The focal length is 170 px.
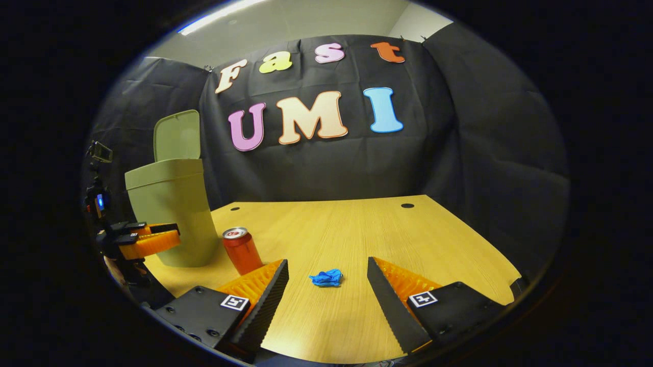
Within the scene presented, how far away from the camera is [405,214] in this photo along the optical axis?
0.552 m

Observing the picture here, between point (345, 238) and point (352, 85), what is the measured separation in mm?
783

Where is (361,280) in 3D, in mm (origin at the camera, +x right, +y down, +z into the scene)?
(76, 167, 267)

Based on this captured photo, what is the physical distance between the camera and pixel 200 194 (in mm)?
347

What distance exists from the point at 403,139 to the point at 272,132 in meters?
0.654

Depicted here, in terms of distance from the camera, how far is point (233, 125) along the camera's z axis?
81.6 cm

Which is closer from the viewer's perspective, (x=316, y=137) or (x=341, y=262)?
(x=341, y=262)

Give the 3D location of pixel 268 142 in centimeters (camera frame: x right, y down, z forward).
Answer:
(-27.6, -34.0, 81.1)

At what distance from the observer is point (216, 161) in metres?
0.921

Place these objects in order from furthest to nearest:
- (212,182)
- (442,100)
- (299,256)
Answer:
(212,182), (442,100), (299,256)

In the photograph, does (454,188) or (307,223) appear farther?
(454,188)

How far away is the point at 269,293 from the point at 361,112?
0.817 meters

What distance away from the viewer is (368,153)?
2.386 ft

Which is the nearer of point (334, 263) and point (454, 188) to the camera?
point (334, 263)

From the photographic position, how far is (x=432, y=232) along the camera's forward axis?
1.283 feet

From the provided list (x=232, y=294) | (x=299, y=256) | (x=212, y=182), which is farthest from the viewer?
(x=212, y=182)

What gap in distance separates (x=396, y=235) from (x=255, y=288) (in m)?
0.414

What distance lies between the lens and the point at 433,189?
714 millimetres

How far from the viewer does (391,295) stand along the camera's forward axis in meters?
0.084

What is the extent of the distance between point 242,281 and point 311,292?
19.3 centimetres

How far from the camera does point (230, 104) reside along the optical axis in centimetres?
77.6

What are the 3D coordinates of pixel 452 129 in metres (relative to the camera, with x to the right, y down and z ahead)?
(0.673, -0.403, 0.579)

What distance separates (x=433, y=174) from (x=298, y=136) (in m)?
0.706
